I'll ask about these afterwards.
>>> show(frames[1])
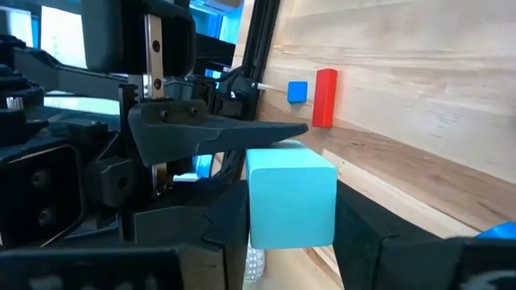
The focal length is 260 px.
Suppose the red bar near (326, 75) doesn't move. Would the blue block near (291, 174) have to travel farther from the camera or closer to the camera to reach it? farther
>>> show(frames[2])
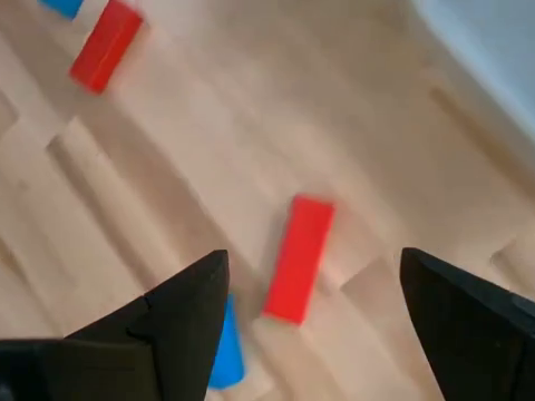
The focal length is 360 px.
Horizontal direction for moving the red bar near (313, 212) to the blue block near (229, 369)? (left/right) left
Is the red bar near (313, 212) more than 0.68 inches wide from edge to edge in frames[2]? yes
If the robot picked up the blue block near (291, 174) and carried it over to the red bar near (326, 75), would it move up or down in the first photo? up
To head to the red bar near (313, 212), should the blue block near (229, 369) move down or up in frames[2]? up
